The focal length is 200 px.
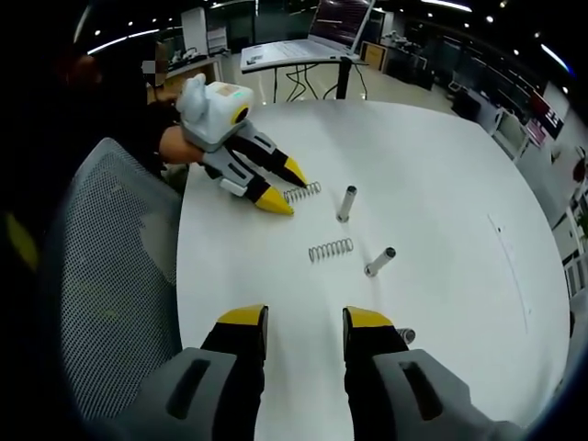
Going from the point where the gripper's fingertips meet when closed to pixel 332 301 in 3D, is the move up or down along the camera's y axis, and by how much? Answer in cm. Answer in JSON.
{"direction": "down", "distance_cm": 2.4}

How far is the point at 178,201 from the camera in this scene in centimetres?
27.4

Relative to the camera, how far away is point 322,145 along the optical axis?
0.343 metres

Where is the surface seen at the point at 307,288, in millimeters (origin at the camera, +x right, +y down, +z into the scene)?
(7, 73, 211)

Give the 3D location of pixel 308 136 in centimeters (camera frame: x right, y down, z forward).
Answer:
(1.4, -17.5, 35.9)

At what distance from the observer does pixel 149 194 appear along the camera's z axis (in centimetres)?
22.0

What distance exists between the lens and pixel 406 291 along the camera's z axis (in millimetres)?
206

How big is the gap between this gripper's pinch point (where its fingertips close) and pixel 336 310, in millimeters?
87

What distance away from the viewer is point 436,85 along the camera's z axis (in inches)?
131.52

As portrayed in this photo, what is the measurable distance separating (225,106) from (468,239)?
1.309ft

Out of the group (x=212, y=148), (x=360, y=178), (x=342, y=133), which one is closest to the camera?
(x=212, y=148)

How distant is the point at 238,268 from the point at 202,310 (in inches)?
2.75

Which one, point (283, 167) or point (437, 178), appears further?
point (437, 178)

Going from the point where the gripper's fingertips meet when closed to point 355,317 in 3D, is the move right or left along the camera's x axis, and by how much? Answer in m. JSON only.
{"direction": "right", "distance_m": 0.023}

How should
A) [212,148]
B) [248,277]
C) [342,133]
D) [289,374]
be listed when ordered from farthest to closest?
[342,133], [248,277], [212,148], [289,374]

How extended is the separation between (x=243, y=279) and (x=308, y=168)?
199 millimetres

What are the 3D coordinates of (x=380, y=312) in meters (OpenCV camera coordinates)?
(0.092, 0.102, 0.195)

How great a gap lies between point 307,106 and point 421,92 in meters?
4.461

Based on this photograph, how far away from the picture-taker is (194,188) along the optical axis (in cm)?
28.6

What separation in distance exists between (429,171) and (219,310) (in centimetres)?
43.1

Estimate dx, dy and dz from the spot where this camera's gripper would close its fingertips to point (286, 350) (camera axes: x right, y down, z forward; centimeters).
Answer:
(-2.0, 7.1, 4.8)

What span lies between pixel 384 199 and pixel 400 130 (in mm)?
260

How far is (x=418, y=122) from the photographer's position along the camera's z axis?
439 millimetres

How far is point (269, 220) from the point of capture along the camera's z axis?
257 mm

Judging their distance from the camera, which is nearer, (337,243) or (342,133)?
(337,243)

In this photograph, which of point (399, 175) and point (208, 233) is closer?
point (208, 233)

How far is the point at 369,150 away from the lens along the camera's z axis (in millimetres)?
342
